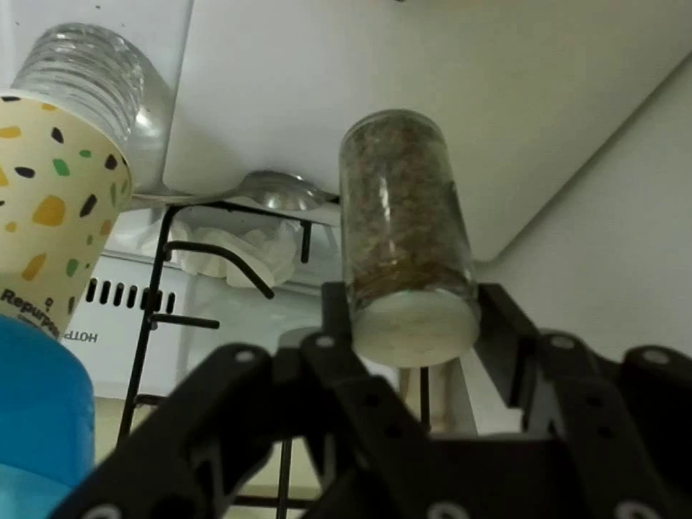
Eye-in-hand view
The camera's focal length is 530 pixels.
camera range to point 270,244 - 453mm
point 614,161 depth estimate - 387mm
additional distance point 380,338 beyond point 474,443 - 64mm
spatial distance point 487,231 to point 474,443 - 369mm
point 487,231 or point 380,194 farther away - point 487,231
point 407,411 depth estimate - 95mm
